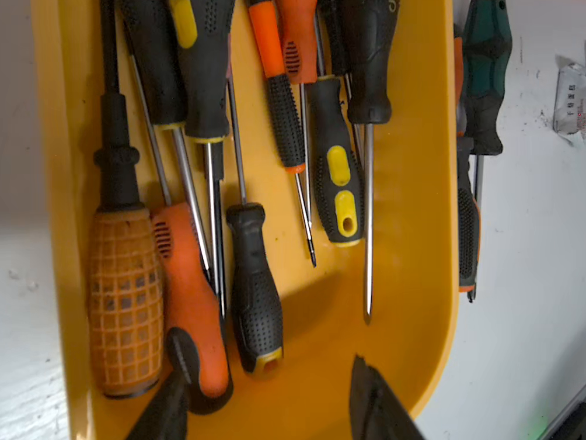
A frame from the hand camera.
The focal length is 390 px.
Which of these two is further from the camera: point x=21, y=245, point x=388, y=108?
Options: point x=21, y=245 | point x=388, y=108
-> point x=388, y=108
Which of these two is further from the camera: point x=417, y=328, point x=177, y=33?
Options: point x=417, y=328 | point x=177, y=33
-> point x=417, y=328
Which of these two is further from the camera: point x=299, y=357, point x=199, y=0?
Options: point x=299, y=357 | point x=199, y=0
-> point x=299, y=357
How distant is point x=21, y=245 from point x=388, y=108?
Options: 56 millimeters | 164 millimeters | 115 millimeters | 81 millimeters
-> 164 millimeters
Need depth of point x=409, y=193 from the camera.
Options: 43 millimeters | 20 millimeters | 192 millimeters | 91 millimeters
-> 192 millimeters
